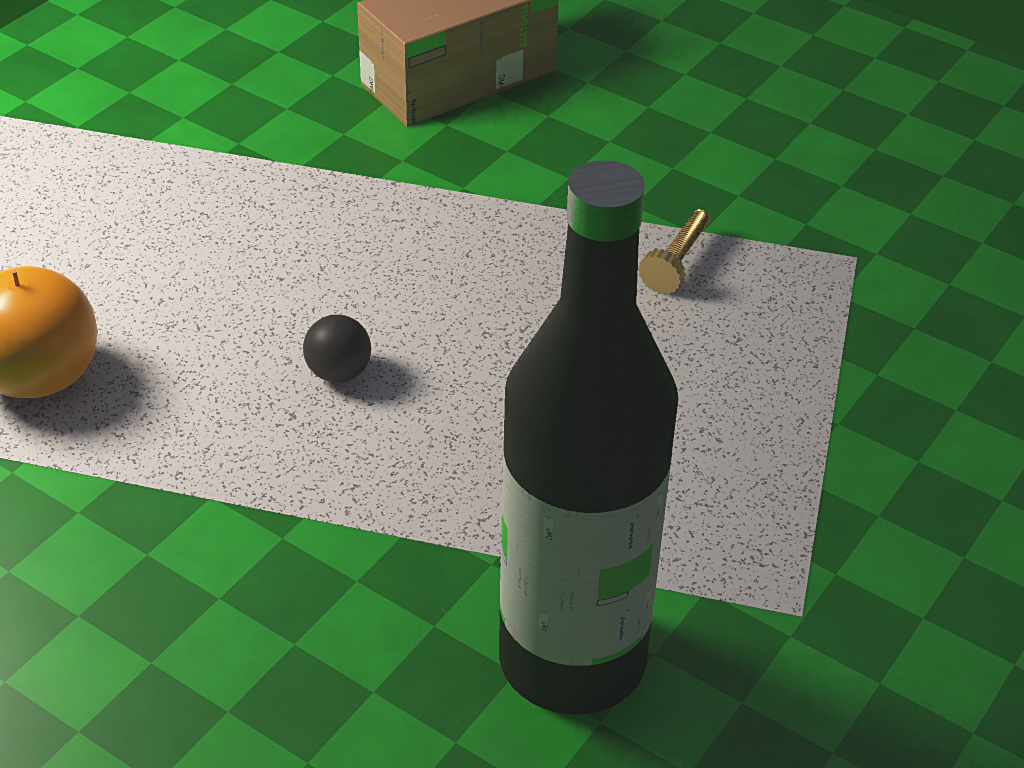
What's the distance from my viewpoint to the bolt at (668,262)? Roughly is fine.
Around 1.07 m.

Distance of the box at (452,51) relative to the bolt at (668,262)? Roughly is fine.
0.24 m

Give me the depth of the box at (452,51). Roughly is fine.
1.20 m from the camera.

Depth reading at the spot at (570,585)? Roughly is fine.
About 0.80 m.

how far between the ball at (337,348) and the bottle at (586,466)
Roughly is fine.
roughly 0.30 m

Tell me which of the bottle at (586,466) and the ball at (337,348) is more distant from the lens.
The ball is further away.

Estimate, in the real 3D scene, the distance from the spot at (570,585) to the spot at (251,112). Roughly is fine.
Best guess: 0.55 m.

